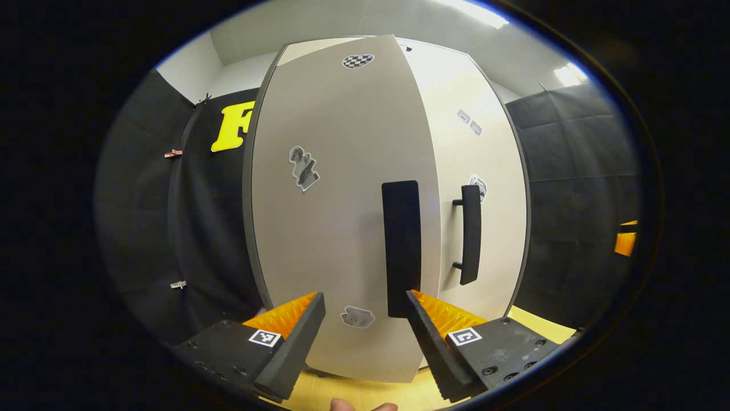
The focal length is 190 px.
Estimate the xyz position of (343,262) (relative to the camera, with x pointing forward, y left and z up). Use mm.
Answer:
(217, 27, -76)

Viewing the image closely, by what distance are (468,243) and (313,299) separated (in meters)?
0.169

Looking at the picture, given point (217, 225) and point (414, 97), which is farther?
point (217, 225)

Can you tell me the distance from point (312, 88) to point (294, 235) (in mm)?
261

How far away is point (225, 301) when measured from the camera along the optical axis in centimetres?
55.8

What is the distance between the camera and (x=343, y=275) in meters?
0.217

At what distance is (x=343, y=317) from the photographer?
218mm

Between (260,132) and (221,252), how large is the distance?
2.271 feet

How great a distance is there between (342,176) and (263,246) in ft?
0.552

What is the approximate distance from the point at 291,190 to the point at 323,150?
7.3 centimetres

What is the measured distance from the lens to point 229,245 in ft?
2.065

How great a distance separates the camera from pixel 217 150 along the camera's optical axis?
635 mm

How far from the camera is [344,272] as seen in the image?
21.6 cm

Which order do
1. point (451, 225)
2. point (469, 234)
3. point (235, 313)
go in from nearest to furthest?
1. point (469, 234)
2. point (451, 225)
3. point (235, 313)

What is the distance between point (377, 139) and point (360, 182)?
6.3 centimetres

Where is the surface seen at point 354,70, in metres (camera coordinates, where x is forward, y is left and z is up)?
(0.208, 0.016, 0.247)

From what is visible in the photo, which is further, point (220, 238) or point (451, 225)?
point (220, 238)

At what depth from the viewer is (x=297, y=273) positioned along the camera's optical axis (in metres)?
0.231

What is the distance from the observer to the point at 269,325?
0.244 ft

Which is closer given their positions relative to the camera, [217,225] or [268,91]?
[268,91]

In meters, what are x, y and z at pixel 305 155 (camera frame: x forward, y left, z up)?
(0.225, 0.079, 0.081)

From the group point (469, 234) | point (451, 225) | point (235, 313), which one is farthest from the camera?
point (235, 313)

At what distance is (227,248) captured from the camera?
0.622 m
